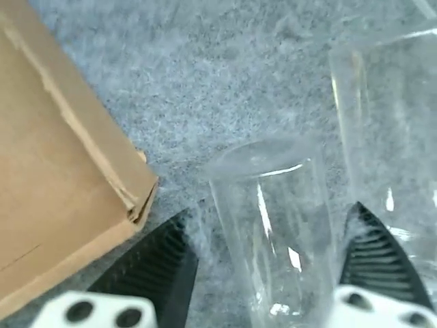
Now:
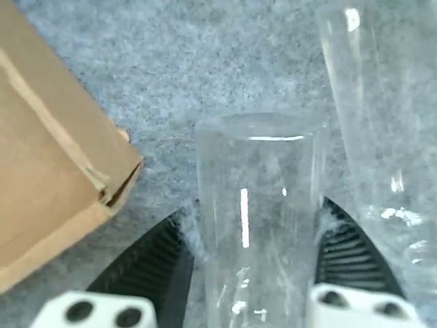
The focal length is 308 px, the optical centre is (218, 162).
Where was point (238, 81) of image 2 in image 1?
[246, 111]
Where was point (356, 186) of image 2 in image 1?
[347, 205]
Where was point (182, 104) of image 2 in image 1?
[195, 130]
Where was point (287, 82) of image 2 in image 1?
[288, 113]
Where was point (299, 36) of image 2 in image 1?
[300, 74]
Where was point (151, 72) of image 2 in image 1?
[170, 101]
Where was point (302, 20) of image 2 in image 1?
[303, 61]
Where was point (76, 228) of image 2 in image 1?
[107, 241]
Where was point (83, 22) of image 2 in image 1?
[112, 55]
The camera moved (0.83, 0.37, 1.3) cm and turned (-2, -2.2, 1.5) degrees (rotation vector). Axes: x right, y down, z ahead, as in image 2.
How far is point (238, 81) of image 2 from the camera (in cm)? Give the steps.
Same point in image 1: (246, 111)
Lens distortion: small
With the camera's turn undone = (246, 111) rotated by (2, 2.2, -1.5) degrees = (257, 99)
Parallax in x = 257 − 238 = 19 px
Pixels from centre = 257 − 218 = 39 px
Depth = (focal length × move right − pixels from centre × move ahead) ÷ parallax = (308 × 0.83 − 39 × 1.3) ÷ 19 = (255.64 − 50.7) ÷ 19 = 204.94 ÷ 19 = 10.8 cm
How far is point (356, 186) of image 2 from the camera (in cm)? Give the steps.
Same point in image 1: (347, 205)
Lens distortion: small
With the camera's turn undone = (347, 205) rotated by (2, 2.2, -1.5) degrees = (362, 191)
Parallax in x = 362 − 356 = 6 px, too small to triangulate
Depth ≈ 12.6 cm
